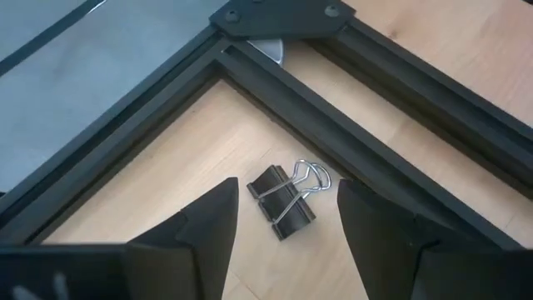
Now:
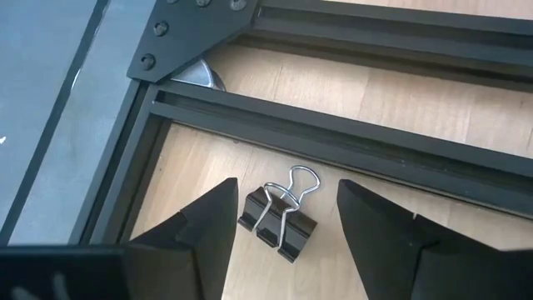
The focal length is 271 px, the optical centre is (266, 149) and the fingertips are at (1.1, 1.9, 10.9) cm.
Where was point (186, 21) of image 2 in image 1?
[282, 2]
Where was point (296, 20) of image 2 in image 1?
[371, 49]
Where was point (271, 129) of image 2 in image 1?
[314, 122]
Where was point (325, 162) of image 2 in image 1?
[346, 170]
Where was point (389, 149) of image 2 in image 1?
[405, 182]
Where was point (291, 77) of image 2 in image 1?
[340, 92]
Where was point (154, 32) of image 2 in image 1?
out of view
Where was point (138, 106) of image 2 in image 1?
[205, 49]
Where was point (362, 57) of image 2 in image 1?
[411, 107]
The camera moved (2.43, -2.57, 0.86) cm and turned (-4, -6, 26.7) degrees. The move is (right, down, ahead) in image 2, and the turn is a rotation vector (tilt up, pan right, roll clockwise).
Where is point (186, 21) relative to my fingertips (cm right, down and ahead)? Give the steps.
Same point in image 1: (282, 2)
Lens distortion: small
Without the rotation = (282, 2) rotated by (4, 6, -26.7) degrees = (236, -20)
Disparity in x = 236 - 186 = 50 px
Pixels from centre = 236 - 266 = -30 px
Depth = (focal length * move right - pixels from centre * move ahead) / disparity = (271 * 2.43 - (-30) * 0.86) / 50 = (658.53 - (-25.8)) / 50 = 684.33 / 50 = 13.7 cm
Right of the camera = (x - centre x) * depth / focal length = (186 - 266) * 13.7 / 271 = -4.0 cm
Down from the camera = (y - centre y) * depth / focal length = (21 - 149) * 13.7 / 271 = -6.5 cm
Offset = (right, down, depth) - fingertips = (-4.0, -6.5, 13.7) - (1.1, 1.9, 10.9) = (-5.1, -8.4, 2.8) cm
Would closing now pinch that exact spot? no
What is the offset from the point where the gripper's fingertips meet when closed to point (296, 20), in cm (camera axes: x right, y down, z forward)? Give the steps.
Same point in image 1: (371, 49)
Lens distortion: small
Without the rotation = (371, 49) rotated by (4, 6, -26.7) degrees = (342, -23)
Disparity in x = 342 - 296 = 46 px
Pixels from centre = 342 - 266 = 76 px
Depth = (focal length * move right - pixels from centre * move ahead) / disparity = (271 * 2.43 - 76 * 0.86) / 46 = (658.53 - 65.36) / 46 = 593.17 / 46 = 12.9 cm
Right of the camera = (x - centre x) * depth / focal length = (296 - 266) * 12.9 / 271 = 1.4 cm
Down from the camera = (y - centre y) * depth / focal length = (20 - 149) * 12.9 / 271 = -6.1 cm
Offset = (right, down, depth) - fingertips = (1.4, -6.1, 12.9) - (1.1, 1.9, 10.9) = (0.3, -8.0, 2.0) cm
Would closing now pinch that exact spot? no
